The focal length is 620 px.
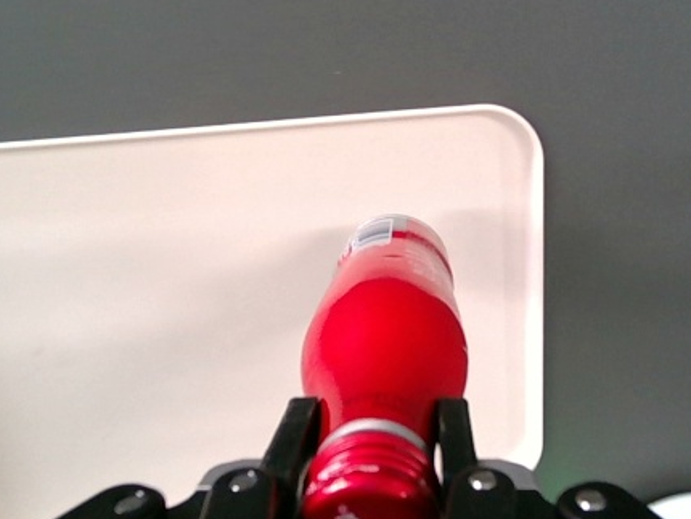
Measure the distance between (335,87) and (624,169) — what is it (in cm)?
17.7

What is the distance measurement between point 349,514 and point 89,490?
388mm

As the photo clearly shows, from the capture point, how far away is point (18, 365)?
16.09 inches

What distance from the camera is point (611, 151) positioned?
0.348 m

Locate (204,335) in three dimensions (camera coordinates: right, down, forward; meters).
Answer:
(-0.086, 0.046, 0.398)

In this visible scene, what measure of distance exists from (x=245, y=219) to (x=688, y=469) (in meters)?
0.366

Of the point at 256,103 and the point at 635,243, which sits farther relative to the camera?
the point at 635,243

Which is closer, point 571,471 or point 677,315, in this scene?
point 677,315

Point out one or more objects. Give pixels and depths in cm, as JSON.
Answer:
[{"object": "tray", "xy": [113, 299], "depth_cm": 39.0}, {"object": "bottle", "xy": [383, 344], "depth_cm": 16.1}]

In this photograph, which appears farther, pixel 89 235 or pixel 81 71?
pixel 89 235

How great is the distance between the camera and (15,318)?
1.299 feet

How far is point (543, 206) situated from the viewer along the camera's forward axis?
1.189 ft

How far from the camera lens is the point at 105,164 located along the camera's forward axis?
0.357 m

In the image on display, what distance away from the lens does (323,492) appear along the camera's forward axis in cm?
11.8

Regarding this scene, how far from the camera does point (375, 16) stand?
0.323 m

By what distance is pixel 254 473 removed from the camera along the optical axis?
11.9 cm

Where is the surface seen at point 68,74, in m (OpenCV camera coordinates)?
(-0.147, -0.099, 0.339)

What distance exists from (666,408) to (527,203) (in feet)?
0.627
